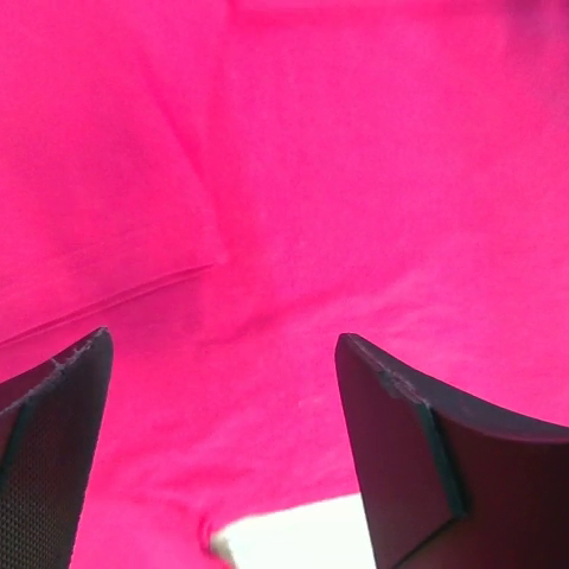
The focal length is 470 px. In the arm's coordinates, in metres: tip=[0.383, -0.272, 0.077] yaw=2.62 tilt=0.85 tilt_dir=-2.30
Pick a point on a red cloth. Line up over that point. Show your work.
Red cloth: pixel (404, 162)
Going straight down, the gripper lands at: (198, 321)
Error right in the image ≈ 0.101 m
Error up in the image ≈ 0.074 m
Image right, in the arm's axes = (cos(yaw), sin(yaw)) = (cos(2.62), sin(2.62)) = (-0.867, 0.498)
Image up, in the arm's axes = (-sin(yaw), cos(yaw)) = (-0.498, -0.867)
Move = error right × image right + error up × image up = 0.101 × (-0.867, 0.498) + 0.074 × (-0.498, -0.867) = (-0.124, -0.014) m
New position = tip + move = (0.383, -0.272) + (-0.124, -0.014) = (0.259, -0.286) m
Distance to move = √((-0.124)² + (-0.014)²) = 0.125 m
Lined up to begin with (within 0.02 m)? 0.125 ≥ 0.02, so no
